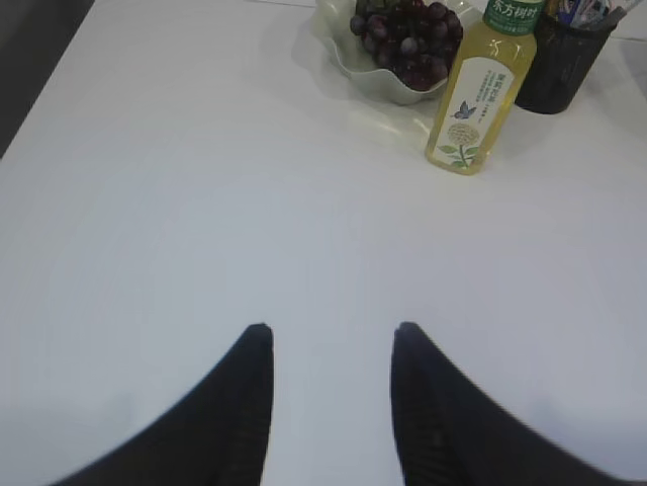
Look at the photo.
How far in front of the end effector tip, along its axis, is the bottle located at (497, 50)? 32 centimeters
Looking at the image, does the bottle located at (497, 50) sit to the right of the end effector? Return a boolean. true
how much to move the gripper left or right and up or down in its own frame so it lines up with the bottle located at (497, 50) 13 centimeters to the right / 6 centimeters up
